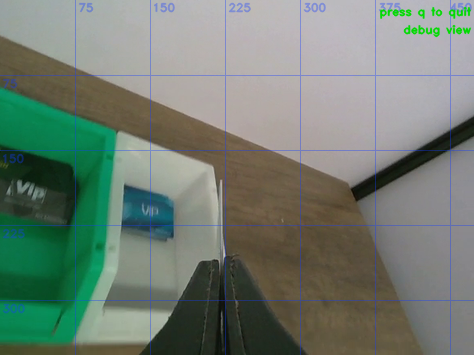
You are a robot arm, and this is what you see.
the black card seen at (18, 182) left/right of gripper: left
